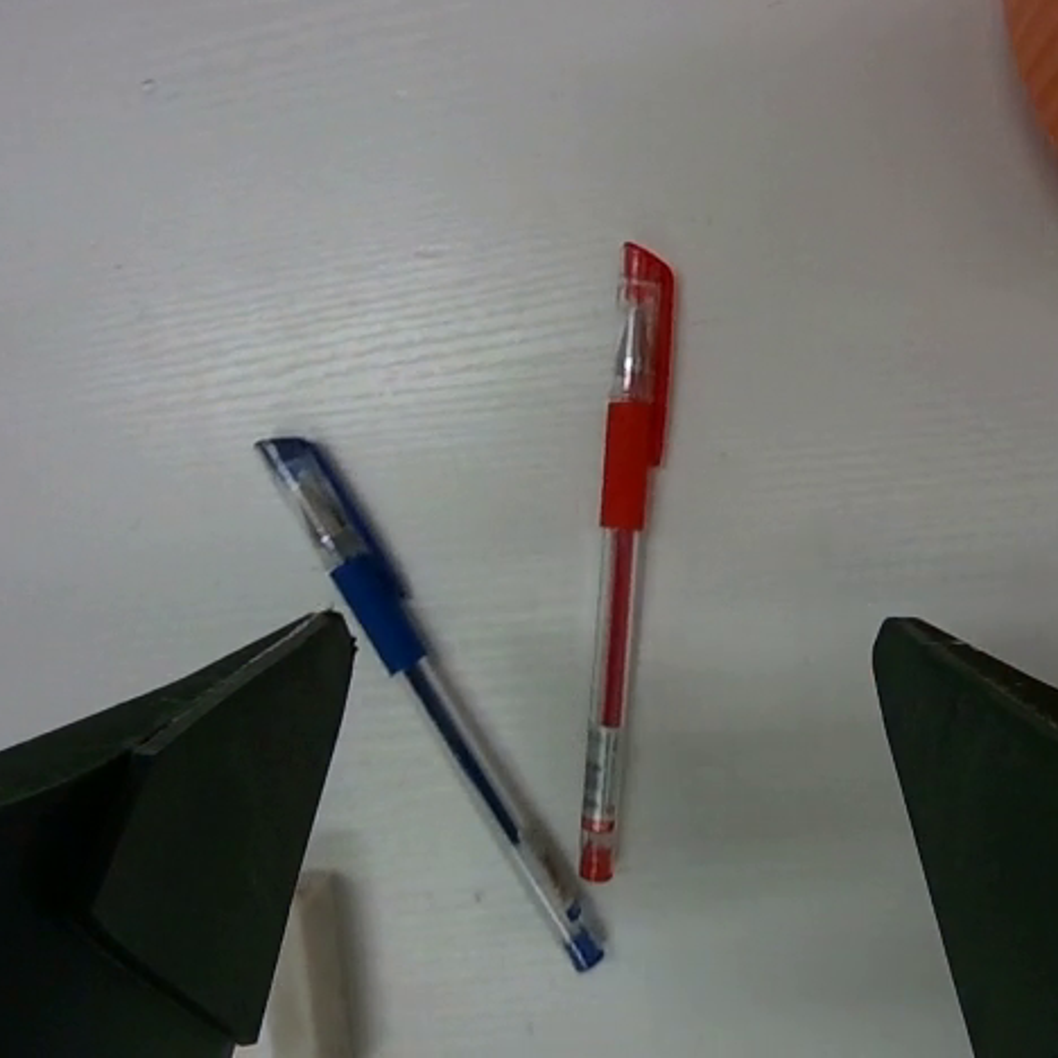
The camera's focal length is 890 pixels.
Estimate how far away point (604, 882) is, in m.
0.21
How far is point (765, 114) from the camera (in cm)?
20.6
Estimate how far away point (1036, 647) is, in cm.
20.3
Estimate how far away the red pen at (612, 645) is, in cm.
20.8
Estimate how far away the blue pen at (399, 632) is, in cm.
21.3
